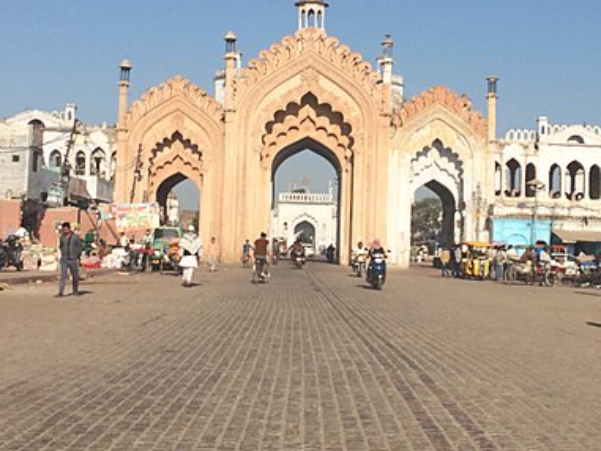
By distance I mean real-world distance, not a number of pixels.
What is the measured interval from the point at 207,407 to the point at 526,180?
5893 centimetres

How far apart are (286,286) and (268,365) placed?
21.5 metres

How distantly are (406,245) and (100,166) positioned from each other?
21.2m

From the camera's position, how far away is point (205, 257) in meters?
54.2

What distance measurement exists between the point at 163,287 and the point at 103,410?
22.1 m

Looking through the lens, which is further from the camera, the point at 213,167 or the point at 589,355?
the point at 213,167

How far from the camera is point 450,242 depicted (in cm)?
6322

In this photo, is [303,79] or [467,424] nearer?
[467,424]

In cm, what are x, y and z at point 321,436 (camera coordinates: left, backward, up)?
(-14, -756, -146)

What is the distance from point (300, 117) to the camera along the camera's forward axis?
197 feet

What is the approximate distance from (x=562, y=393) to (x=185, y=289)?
20.6 meters

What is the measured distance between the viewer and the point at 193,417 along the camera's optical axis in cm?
832

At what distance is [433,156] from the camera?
60.8m

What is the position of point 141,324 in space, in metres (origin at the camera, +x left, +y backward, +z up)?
(2.56, -17.51, -1.58)

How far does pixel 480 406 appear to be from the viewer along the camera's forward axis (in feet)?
29.9

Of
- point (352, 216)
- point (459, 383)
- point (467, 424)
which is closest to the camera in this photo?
point (467, 424)

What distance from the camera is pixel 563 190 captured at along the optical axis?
213 feet

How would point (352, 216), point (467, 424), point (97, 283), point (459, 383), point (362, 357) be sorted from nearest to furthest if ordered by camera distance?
point (467, 424) < point (459, 383) < point (362, 357) < point (97, 283) < point (352, 216)

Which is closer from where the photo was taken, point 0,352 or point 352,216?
point 0,352

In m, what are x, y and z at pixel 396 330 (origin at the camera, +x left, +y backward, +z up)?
(-1.53, -17.13, -1.66)

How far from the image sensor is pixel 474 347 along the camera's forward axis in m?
14.4

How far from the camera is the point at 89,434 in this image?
24.6 ft

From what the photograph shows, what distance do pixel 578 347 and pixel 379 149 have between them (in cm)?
4342
